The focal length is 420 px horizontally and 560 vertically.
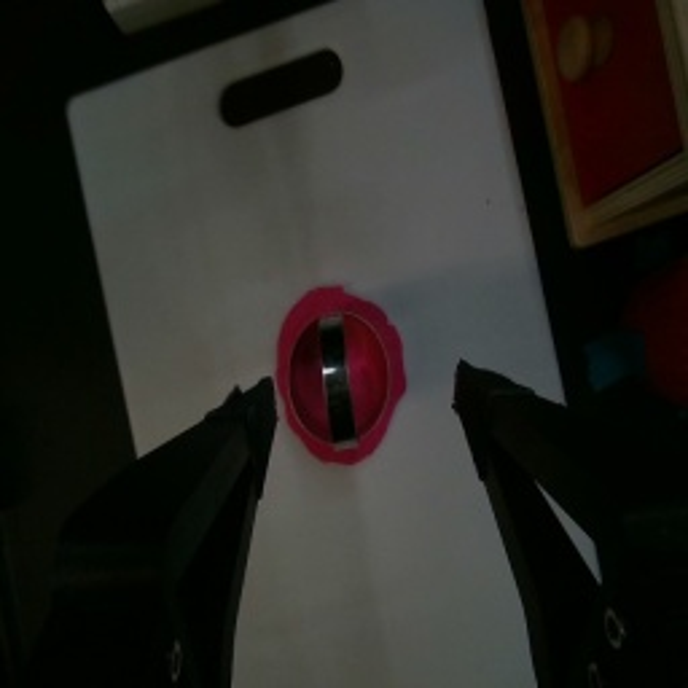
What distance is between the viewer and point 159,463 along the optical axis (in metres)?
0.091

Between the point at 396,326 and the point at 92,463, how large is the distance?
0.209 metres

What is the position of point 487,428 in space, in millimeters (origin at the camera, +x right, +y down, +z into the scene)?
(43, 19, 124)

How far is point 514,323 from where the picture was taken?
0.271m

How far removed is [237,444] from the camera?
0.355 feet

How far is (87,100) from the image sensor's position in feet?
0.881

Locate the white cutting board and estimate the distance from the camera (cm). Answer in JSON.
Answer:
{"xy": [192, 270], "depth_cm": 27.1}

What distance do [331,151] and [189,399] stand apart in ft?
0.495

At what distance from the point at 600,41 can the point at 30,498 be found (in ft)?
1.268

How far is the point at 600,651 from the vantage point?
0.079 m

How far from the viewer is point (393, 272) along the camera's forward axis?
271 mm

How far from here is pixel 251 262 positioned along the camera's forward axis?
0.888 ft

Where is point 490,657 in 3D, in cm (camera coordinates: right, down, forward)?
(9.6, 15.4, 27.3)

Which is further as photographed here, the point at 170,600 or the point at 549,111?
the point at 549,111

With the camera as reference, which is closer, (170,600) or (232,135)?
(170,600)

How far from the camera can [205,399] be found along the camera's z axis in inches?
10.69

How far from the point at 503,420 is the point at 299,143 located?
0.675ft

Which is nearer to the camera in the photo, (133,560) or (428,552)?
(133,560)
